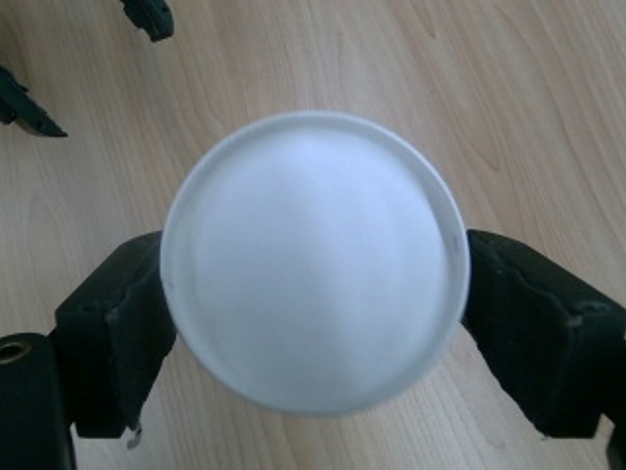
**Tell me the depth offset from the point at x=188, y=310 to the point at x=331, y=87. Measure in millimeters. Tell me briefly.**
Depth-wise, the point at x=331, y=87 exceeds the point at x=188, y=310 by 204 mm.

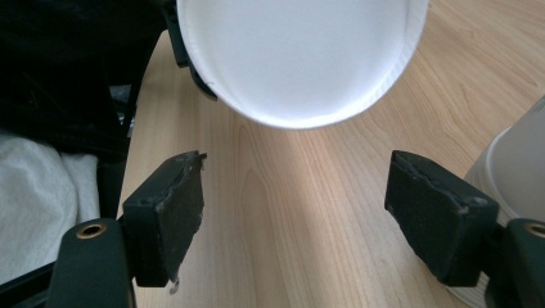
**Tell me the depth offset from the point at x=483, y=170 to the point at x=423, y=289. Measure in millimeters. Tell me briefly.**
Depth-wise, the point at x=423, y=289 exceeds the point at x=483, y=170 by 55 mm.

